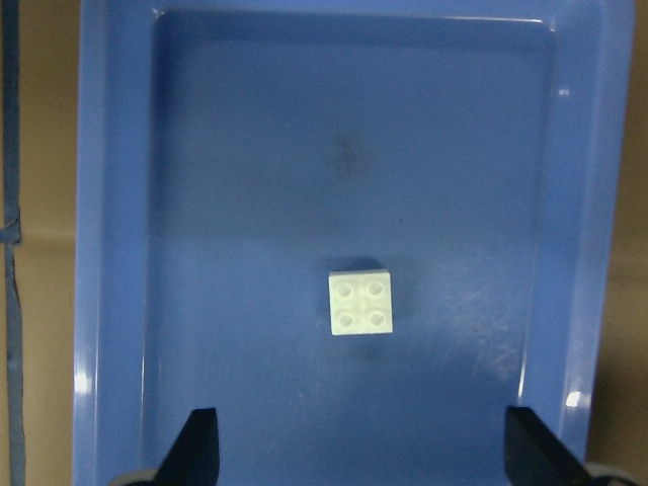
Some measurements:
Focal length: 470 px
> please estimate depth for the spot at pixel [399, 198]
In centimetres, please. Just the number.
23.4
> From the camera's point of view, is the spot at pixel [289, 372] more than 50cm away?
No.
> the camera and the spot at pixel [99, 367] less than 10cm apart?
No.
